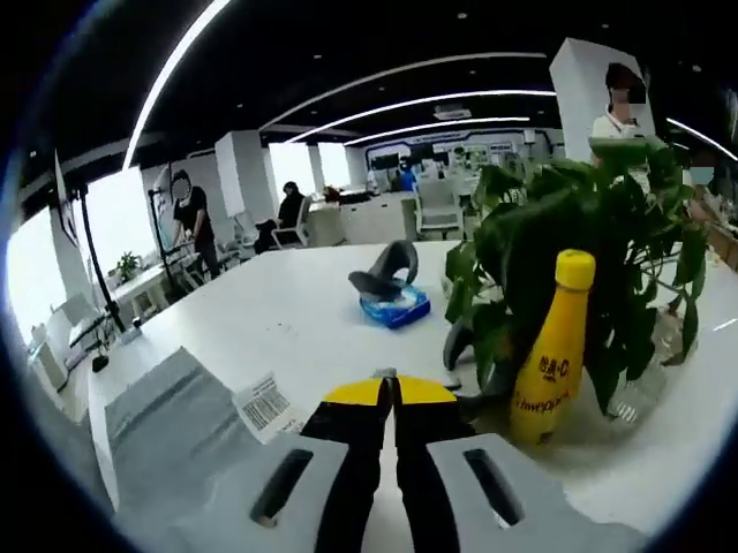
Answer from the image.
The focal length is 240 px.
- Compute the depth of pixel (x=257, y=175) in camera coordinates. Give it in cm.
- 402.3 centimetres.
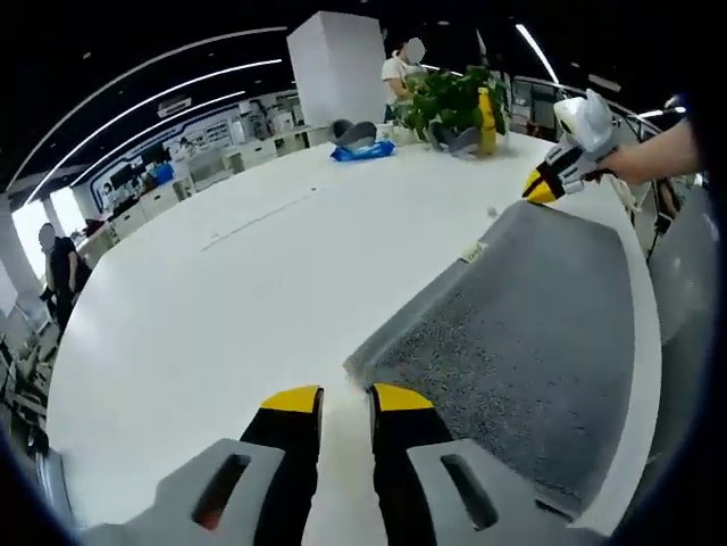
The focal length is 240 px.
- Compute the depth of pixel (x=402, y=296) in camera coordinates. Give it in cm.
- 19.5 centimetres.
